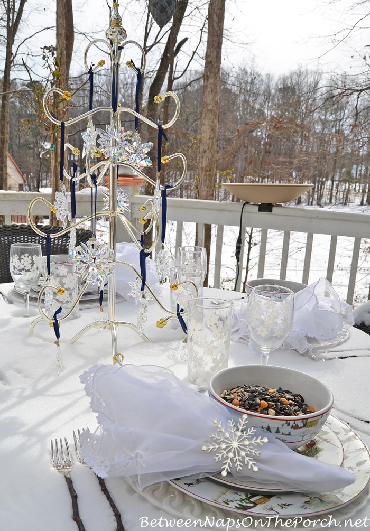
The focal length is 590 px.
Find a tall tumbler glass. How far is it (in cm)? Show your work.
Location: (207, 338)
Edges: (201, 390), (212, 298)
Apparent size = sqrt((212 - 201)^2 + (390 - 298)^2) = 93 px
Real size: about 15.0 cm
Depth = focal length * real size / apparent size = 590 * 15.0 / 93 = 95.2 cm
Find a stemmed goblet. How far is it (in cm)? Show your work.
Location: (270, 318)
Edges: (264, 363), (273, 286)
Apparent size = sqrt((273 - 264)^2 + (363 - 286)^2) = 78 px
Real size: about 12.6 cm
Depth = focal length * real size / apparent size = 590 * 12.6 / 78 = 95.3 cm
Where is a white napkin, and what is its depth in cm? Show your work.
Location: (177, 435)
Edges: (91, 405), (350, 484)
Apparent size = sqrt((350 - 91)^2 + (484 - 405)^2) = 271 px
Real size: about 34.1 cm
Depth = focal length * real size / apparent size = 590 * 34.1 / 271 = 74.2 cm
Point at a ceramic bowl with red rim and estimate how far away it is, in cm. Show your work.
Location: (275, 381)
Edges: (213, 376), (327, 418)
Apparent size = sqrt((327 - 213)^2 + (418 - 376)^2) = 121 px
Real size: about 16.7 cm
Depth = focal length * real size / apparent size = 590 * 16.7 / 121 = 81.4 cm
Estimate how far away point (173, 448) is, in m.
0.734
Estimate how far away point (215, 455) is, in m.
0.731
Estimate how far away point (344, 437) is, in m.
0.820
